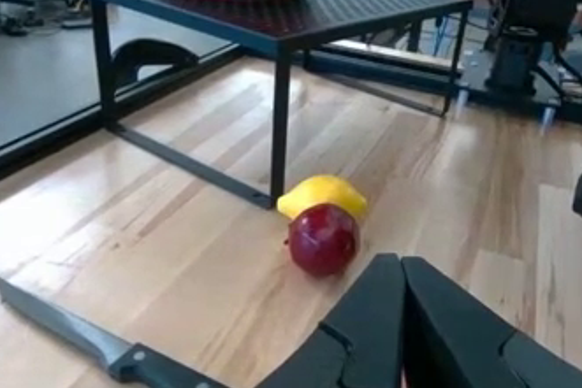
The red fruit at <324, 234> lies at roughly 0.37 m from the camera.
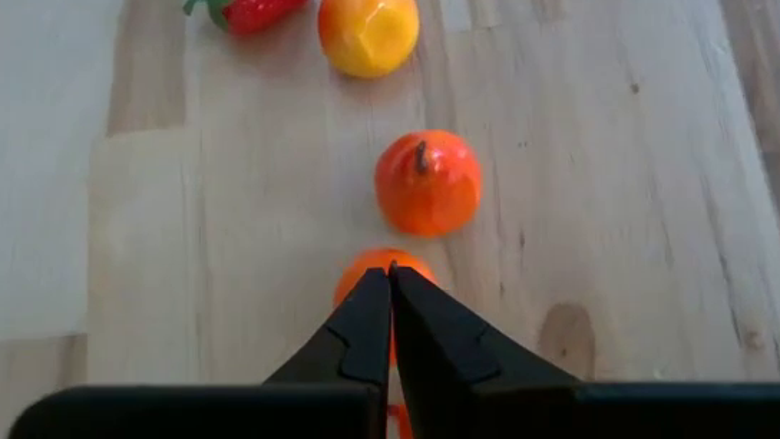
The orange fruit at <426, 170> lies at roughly 0.12 m from the camera.
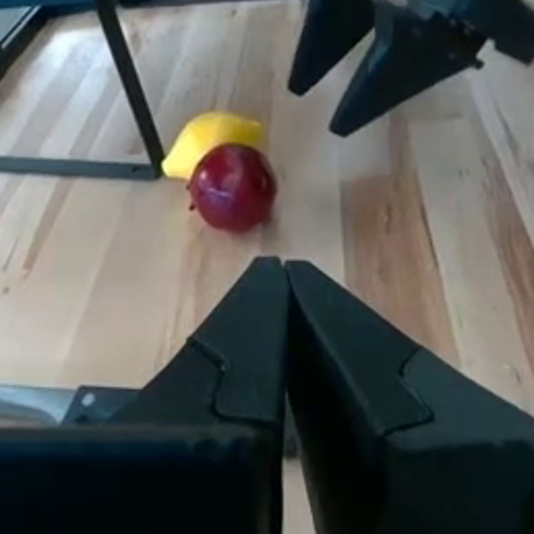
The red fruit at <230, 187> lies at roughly 0.36 m from the camera.
